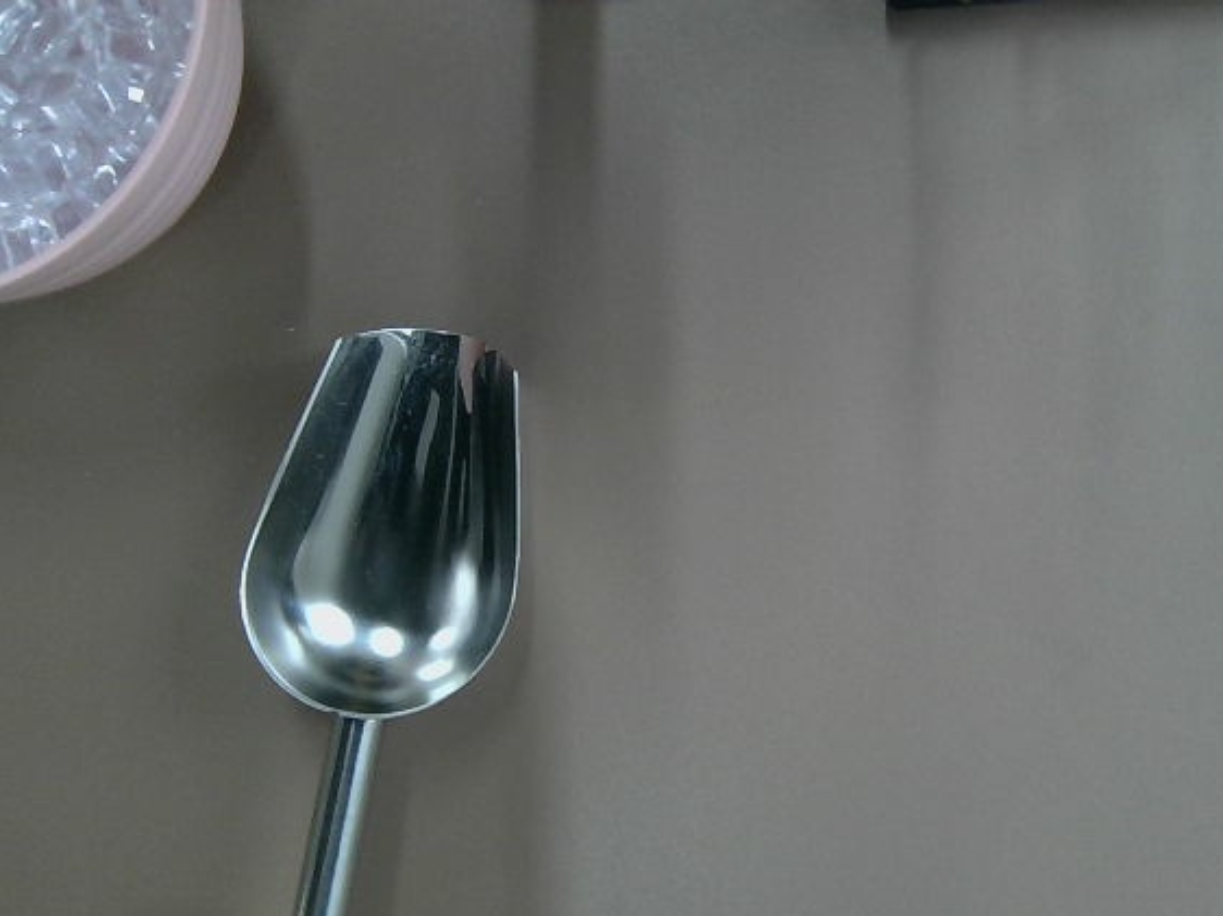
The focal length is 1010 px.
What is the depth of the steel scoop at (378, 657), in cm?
35.7
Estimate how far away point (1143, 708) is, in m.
0.41
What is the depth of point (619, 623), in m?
0.40
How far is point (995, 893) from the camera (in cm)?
40.7
